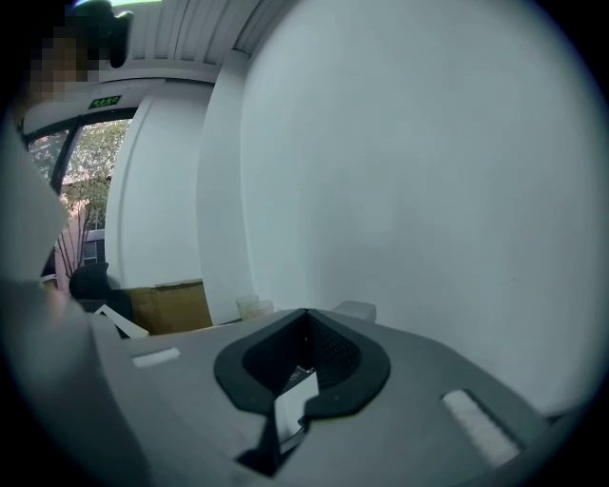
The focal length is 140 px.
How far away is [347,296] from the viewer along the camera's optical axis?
0.217 meters

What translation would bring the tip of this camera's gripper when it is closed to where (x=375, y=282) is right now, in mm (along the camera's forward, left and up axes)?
(74, -101, -3)

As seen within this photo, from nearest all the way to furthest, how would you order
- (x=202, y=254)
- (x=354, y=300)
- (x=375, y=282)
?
(x=375, y=282), (x=354, y=300), (x=202, y=254)

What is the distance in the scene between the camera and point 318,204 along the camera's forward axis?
0.826 ft

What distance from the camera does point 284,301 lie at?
0.372m

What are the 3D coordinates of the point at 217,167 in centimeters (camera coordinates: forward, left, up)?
(53.6, 39.3, 32.4)

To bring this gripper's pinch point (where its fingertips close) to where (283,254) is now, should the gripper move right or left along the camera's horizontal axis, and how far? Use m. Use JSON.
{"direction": "left", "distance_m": 0.052}

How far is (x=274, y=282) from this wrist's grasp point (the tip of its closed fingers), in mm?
321

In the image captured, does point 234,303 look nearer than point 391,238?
No

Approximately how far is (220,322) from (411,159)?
70.7 centimetres

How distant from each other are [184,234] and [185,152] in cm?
55.5

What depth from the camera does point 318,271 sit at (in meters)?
0.266

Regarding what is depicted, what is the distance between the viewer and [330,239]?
237 mm

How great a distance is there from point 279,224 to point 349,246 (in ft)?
0.683

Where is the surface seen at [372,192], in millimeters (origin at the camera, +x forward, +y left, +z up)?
(173, -87, 64)

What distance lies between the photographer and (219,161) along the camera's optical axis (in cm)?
54.2

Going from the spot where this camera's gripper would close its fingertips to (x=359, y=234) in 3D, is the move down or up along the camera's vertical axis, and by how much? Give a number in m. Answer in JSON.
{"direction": "up", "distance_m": 0.062}

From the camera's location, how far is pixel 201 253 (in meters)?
0.471

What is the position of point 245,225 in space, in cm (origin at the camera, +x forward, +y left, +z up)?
(57.9, 26.0, 6.4)

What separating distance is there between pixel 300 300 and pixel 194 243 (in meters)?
0.745

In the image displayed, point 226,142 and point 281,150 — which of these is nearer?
point 281,150

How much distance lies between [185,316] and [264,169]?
84.9 centimetres

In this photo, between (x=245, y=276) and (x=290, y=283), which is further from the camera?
(x=245, y=276)

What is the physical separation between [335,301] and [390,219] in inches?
6.36

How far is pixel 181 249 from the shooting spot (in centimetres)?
65.8

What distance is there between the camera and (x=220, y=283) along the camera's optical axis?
1.628ft

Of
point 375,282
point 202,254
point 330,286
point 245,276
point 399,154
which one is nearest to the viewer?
point 399,154
